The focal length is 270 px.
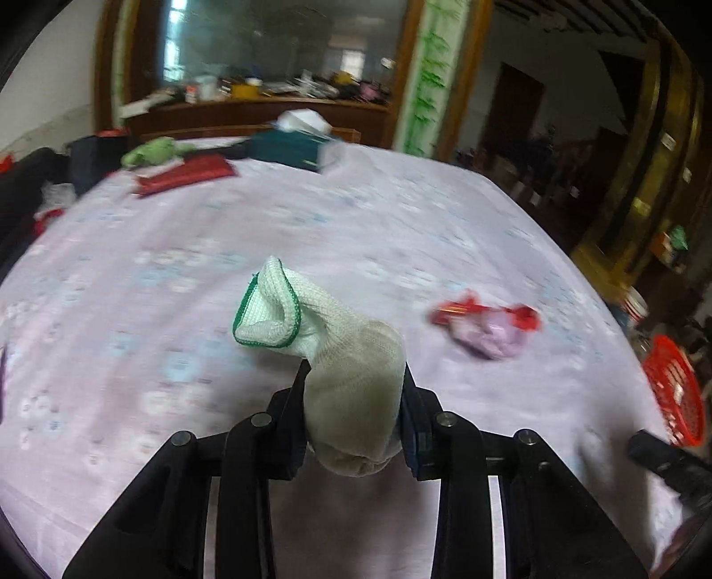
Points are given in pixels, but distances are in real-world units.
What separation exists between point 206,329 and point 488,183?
680 mm

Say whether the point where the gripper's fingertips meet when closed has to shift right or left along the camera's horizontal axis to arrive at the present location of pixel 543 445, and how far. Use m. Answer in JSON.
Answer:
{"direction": "right", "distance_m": 0.056}

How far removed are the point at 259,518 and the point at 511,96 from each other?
527.1cm

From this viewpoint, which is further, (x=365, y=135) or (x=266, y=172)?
(x=365, y=135)

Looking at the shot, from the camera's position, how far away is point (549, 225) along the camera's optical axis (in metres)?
2.229

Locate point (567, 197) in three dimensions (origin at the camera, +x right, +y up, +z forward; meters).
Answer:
(2.516, 1.175, 2.357)

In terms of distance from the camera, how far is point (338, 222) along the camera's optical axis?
302 millimetres

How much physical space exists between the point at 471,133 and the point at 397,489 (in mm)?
4992

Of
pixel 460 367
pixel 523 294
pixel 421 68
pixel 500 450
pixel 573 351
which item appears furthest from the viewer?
pixel 421 68

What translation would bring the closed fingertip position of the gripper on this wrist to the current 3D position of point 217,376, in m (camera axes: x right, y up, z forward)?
(-0.084, -0.015, 0.019)

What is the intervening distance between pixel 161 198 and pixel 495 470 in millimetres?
440

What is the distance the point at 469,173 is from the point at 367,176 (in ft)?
1.132

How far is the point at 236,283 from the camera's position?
20.9cm

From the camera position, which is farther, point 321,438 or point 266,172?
point 266,172

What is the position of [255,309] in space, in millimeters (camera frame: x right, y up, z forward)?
(-39, -5, 104)

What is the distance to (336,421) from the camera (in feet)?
0.269

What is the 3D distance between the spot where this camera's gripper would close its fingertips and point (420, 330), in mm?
89

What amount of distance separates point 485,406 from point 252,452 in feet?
0.517

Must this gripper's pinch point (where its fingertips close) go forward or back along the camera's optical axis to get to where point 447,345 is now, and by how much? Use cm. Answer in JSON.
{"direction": "forward", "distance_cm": 6.6}

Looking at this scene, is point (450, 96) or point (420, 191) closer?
point (420, 191)

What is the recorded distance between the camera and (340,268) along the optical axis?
242 mm

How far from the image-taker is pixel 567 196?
234.9cm

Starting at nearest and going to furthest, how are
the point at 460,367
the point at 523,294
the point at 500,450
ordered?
the point at 500,450, the point at 460,367, the point at 523,294

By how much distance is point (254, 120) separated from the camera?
81.1 cm

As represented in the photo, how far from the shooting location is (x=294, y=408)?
83 mm

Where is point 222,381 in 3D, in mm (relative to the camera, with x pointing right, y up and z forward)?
(-80, -52, 148)

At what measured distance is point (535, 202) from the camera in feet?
8.598
